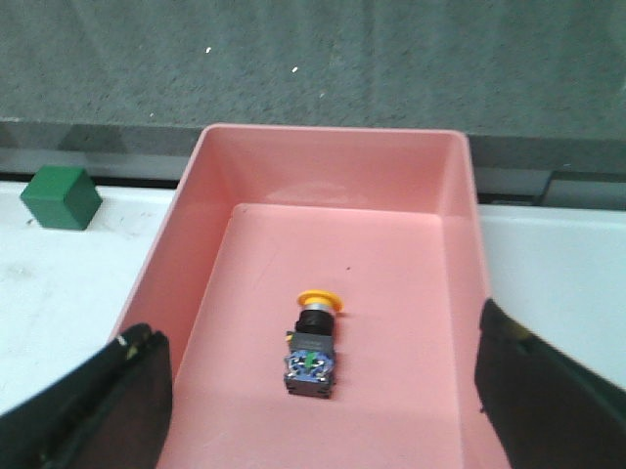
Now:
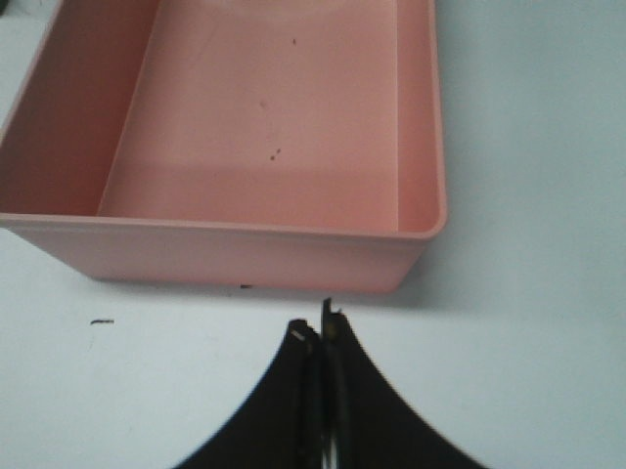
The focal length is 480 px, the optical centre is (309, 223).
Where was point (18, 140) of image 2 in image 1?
hidden
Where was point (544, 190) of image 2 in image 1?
hidden
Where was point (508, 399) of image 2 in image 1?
out of view
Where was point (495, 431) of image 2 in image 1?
out of view
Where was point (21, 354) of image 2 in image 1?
out of view
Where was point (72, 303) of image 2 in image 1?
out of view
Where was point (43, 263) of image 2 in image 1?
out of view
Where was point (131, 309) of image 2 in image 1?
out of view
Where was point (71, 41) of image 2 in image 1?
[152, 291]
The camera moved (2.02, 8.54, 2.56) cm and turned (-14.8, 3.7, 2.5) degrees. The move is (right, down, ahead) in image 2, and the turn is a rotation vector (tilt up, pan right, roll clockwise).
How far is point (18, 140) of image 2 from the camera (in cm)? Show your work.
In image 1: hidden, so can't triangulate
Estimated depth ≈ 27.6 cm
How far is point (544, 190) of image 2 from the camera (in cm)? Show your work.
In image 1: hidden, so can't triangulate
Estimated depth ≈ 36.2 cm
